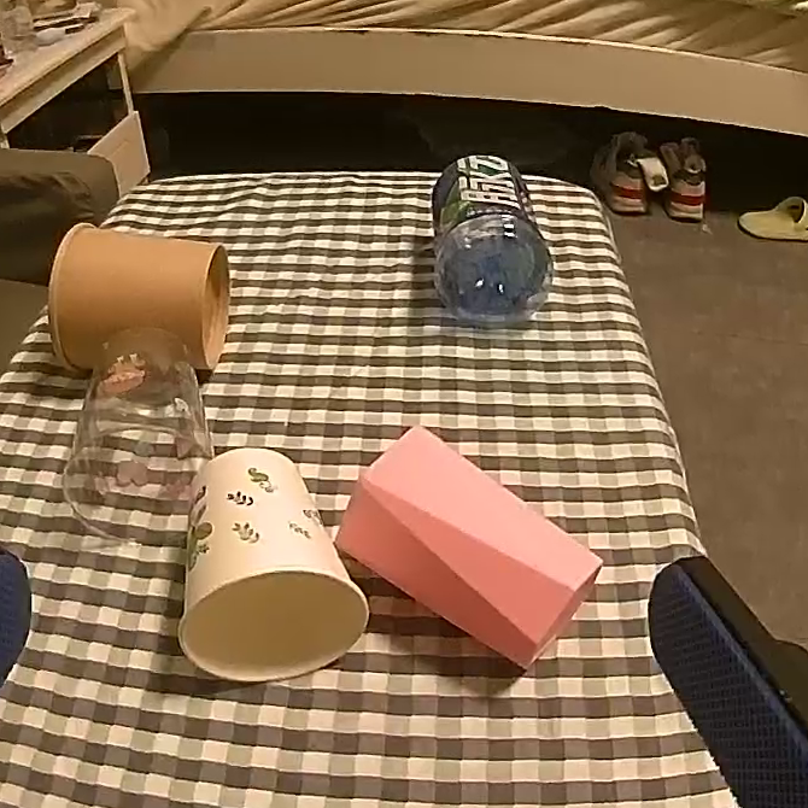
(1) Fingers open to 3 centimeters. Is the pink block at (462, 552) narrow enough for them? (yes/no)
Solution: no
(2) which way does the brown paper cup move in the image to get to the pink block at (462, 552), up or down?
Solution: down
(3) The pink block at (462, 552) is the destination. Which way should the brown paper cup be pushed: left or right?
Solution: right
